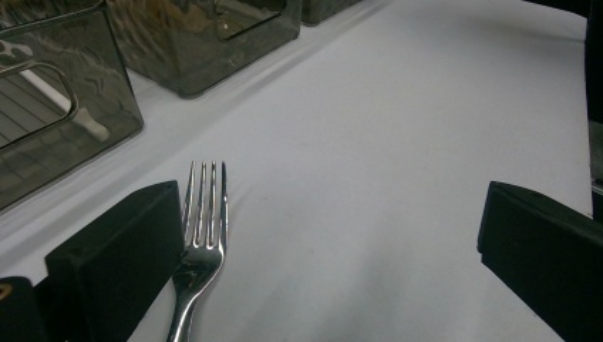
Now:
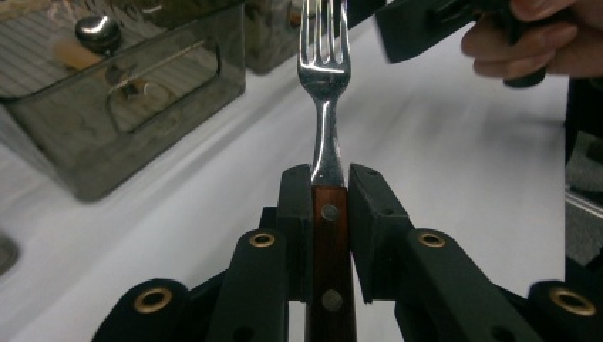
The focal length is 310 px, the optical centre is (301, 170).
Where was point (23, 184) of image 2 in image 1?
[136, 86]
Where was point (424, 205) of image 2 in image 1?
[460, 112]
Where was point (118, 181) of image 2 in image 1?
[210, 84]
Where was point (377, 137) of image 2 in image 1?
[415, 69]
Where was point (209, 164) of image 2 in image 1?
[278, 80]
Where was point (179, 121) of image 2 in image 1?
[254, 45]
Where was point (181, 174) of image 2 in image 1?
[256, 85]
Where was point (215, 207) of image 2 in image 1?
[287, 105]
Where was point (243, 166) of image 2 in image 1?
[306, 82]
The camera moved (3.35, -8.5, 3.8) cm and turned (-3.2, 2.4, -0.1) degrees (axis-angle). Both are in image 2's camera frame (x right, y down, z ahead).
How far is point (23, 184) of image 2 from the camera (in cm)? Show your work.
Match in image 1: (136, 86)
Lens distortion: small
Corrected for the turn = (136, 86) rotated by (3.2, -2.4, 0.1) degrees = (116, 65)
Disparity in y = 65 - 184 = -119 px
Pixels from centre = 65 - 170 = -105 px
Depth = (focal length × move down - pixels from centre × move ahead) / disparity = (310 × (-8.5) - (-105) × 3.8) / (-119) = (-2635 - (-399)) / (-119) = -2236 / (-119) = 18.8 cm
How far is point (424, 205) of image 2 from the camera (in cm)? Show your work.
Match in image 1: (460, 112)
Lens distortion: small
Corrected for the turn = (460, 112) rotated by (3.2, -2.4, 0.1) degrees = (446, 96)
Disparity in y = 96 - 205 = -109 px
Pixels from centre = 96 - 170 = -74 px
Depth = (focal length × move down - pixels from centre × move ahead) / disparity = (310 × (-8.5) - (-74) × 3.8) / (-109) = (-2635 - (-281.2)) / (-109) = -2353.8 / (-109) = 21.6 cm
